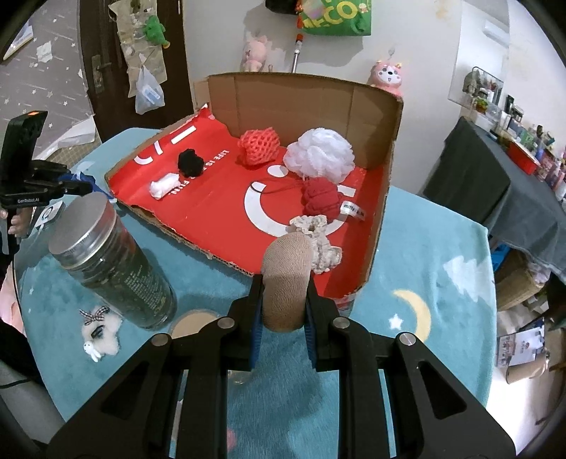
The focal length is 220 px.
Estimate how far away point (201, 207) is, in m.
0.269
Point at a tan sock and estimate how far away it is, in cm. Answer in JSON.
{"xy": [286, 279], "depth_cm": 9.7}
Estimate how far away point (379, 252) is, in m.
0.229
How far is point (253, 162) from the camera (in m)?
0.312
